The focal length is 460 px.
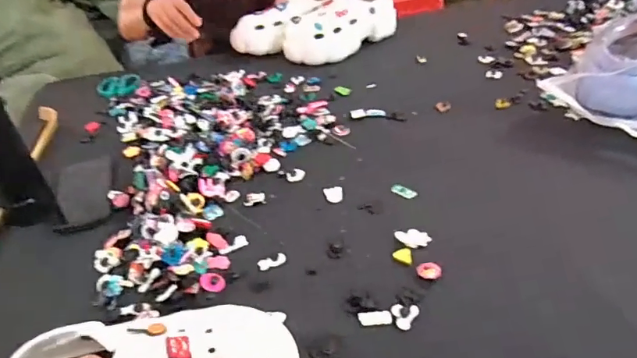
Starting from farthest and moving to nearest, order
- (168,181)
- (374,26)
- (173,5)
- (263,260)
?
(374,26)
(173,5)
(168,181)
(263,260)

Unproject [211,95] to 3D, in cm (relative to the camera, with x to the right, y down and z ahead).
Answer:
(-19.5, -15.1, 83.6)

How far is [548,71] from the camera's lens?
81.9cm

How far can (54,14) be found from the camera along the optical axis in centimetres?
208.4

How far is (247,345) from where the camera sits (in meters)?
0.390

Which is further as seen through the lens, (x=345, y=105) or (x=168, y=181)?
(x=345, y=105)

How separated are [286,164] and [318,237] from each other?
0.162 meters

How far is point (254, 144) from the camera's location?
2.317 ft

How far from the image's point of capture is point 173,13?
2.860ft

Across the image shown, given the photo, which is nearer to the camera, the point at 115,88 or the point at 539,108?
the point at 539,108

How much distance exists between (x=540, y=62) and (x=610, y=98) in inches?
7.13

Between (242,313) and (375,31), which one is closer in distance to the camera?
(242,313)

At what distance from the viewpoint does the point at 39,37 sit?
6.802 ft

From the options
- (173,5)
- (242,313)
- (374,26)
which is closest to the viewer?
(242,313)

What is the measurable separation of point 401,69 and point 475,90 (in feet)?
0.500

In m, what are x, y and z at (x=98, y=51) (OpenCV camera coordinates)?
(-1.088, -0.628, 2.269)

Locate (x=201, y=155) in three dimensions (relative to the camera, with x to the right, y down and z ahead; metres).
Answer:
(-0.171, -0.034, 0.666)

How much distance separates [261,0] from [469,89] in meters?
0.591

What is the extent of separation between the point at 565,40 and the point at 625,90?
10.18 inches

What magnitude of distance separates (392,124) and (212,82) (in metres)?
0.370

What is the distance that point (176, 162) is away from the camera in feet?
2.118

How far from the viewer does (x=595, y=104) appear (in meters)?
0.709

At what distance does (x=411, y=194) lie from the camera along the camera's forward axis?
0.610m
